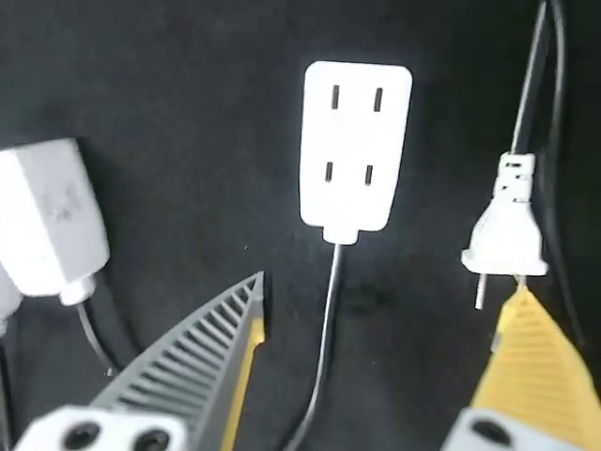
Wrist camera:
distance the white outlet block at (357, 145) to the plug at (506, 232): 56 millimeters
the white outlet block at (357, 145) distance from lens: 130 millimeters
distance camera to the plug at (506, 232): 137 millimeters
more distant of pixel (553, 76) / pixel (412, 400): pixel (412, 400)
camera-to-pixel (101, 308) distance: 184 millimeters
